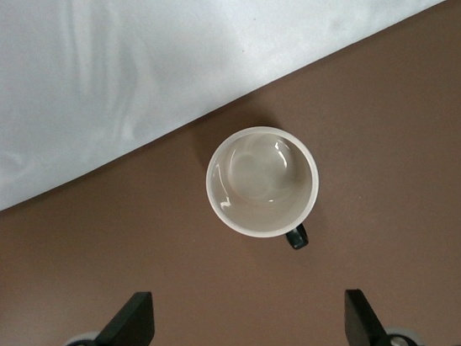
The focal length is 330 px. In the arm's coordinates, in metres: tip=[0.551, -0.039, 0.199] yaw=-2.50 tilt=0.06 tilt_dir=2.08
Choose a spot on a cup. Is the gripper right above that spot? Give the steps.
Cup: at (262, 181)
Going straight down, the gripper lands at: (261, 197)
Gap right in the image ≈ 0.002 m
Gap up in the image ≈ 0.018 m
Image right, in the arm's axes = (cos(yaw), sin(yaw)) = (cos(-2.50), sin(-2.50)) = (-0.801, -0.598)
Image up, in the arm's axes = (-sin(yaw), cos(yaw)) = (0.598, -0.801)
Move = gap right × image right + gap up × image up = 0.002 × (-0.801, -0.598) + 0.018 × (0.598, -0.801) = (0.009, -0.016) m
Goal = tip + move = (0.551, -0.039) + (0.009, -0.016) = (0.560, -0.055) m
Length of the move = √(0.009² + (-0.016)²) = 0.018 m
Lined up (within 0.02 m)? 0.018 < 0.02, so yes
